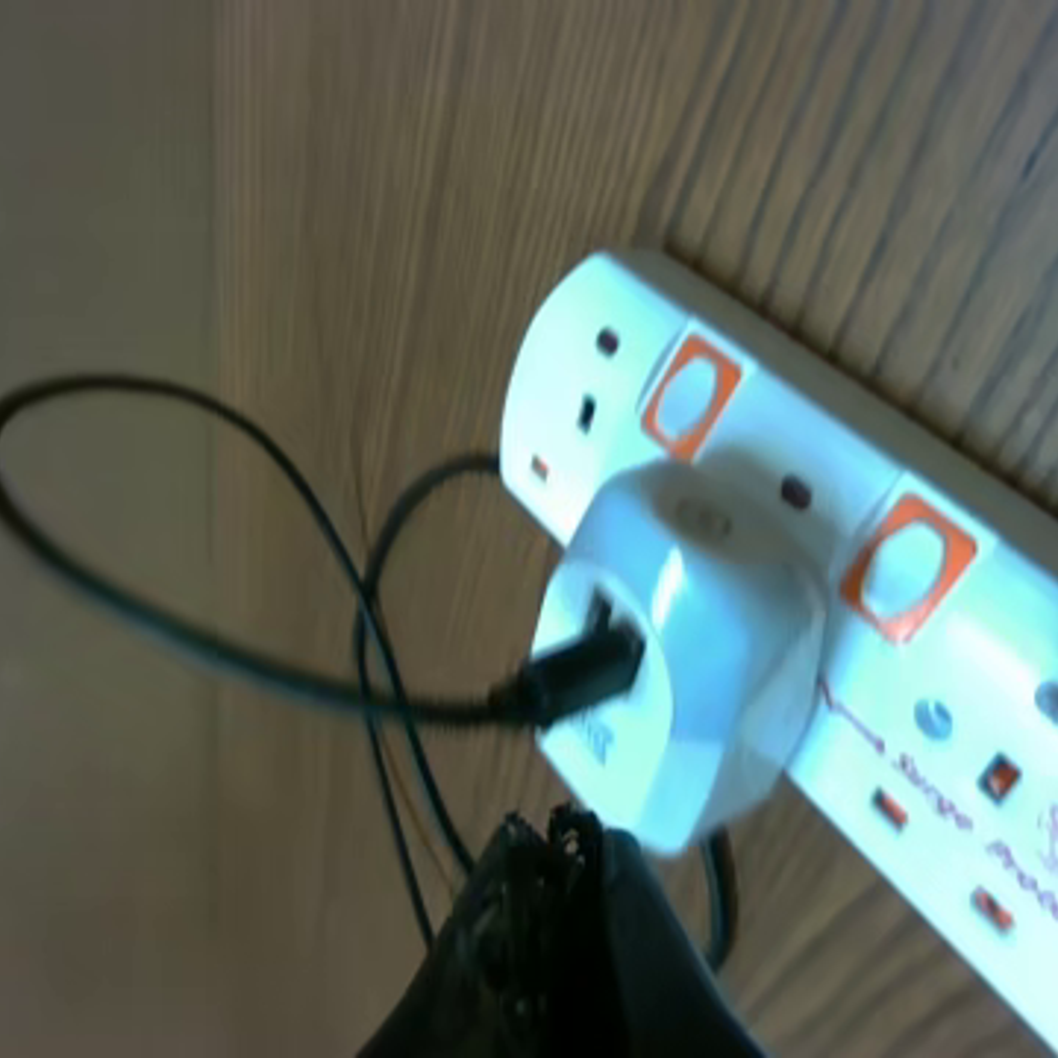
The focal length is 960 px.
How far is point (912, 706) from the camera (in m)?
0.16
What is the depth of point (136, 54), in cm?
37.0
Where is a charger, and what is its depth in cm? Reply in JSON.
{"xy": [683, 571], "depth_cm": 15.0}
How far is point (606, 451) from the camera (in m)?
0.21
